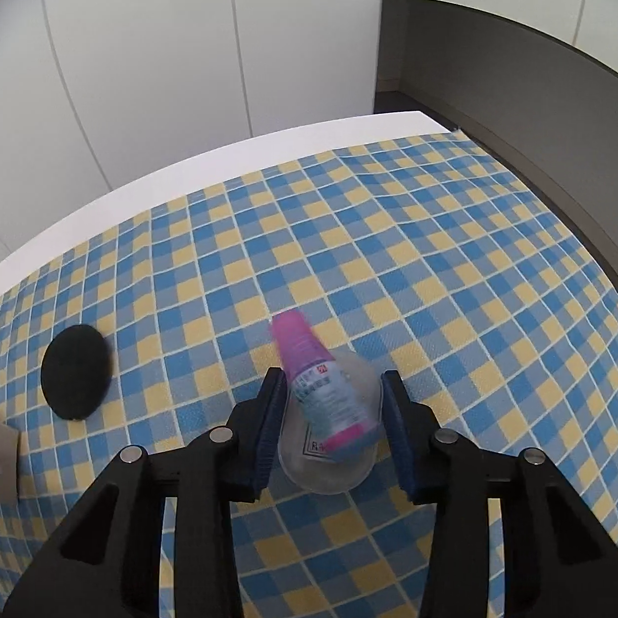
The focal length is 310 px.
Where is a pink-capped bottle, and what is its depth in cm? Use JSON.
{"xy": [340, 419], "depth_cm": 9.5}
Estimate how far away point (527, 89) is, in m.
0.84
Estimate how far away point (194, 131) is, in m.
0.74
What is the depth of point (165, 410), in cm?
12.8
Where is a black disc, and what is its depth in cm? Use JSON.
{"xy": [76, 363], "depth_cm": 13.1}
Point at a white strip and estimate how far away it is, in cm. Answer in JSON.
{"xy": [266, 151], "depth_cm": 24.2}
